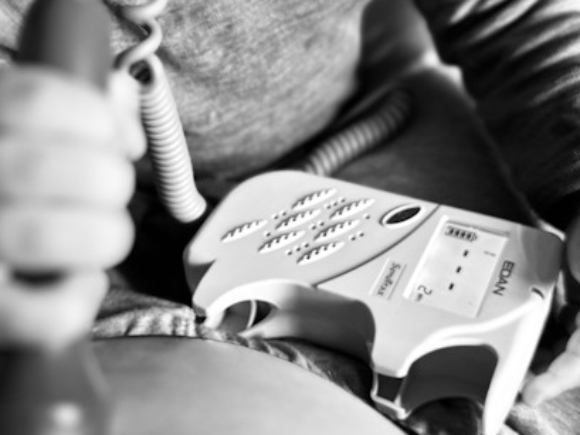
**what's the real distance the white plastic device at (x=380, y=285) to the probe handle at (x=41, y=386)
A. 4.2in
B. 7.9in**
B

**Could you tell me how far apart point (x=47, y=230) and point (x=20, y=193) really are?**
0.5in

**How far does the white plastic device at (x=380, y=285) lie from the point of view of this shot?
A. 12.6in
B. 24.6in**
B

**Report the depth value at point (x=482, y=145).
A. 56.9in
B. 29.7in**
B

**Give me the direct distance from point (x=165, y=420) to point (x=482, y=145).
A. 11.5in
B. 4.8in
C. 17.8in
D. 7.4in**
A

